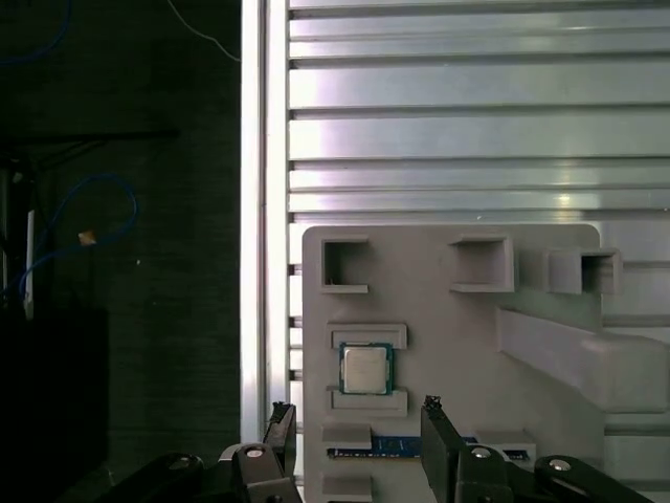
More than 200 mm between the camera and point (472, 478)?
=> no
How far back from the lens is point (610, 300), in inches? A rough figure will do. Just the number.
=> 12
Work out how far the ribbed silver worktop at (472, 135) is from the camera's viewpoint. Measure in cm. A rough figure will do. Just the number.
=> 31
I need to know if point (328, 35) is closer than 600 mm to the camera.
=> yes
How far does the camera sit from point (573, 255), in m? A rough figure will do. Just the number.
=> 0.27
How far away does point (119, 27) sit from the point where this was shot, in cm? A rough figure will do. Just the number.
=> 122
